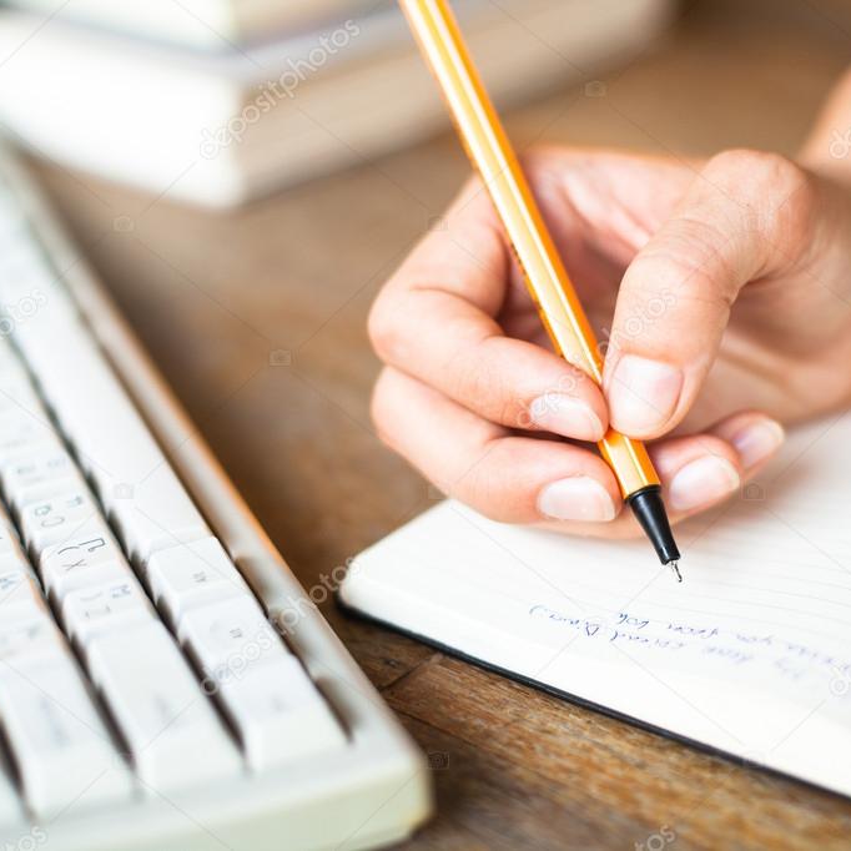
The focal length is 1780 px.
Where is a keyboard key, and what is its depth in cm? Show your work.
Position in the image: (161, 710)
Edge pixels: (111, 633), (209, 782)
Apparent span = sqrt((209 - 111)**2 + (782 - 633)**2) = 178 px
Actual span ~ 2.8 cm
Depth = focal length * actual span / apparent span = 1780 * 2.8 / 178 = 28.0 cm
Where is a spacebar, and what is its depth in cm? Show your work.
Position in the image: (111, 443)
Edge pixels: (38, 323), (172, 543)
Apparent span = sqrt((172 - 38)**2 + (543 - 323)**2) = 258 px
Actual span ~ 5.1 cm
Depth = focal length * actual span / apparent span = 1780 * 5.1 / 258 = 35.2 cm
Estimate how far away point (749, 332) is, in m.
0.42
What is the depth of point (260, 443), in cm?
41.4
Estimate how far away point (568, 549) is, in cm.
36.2
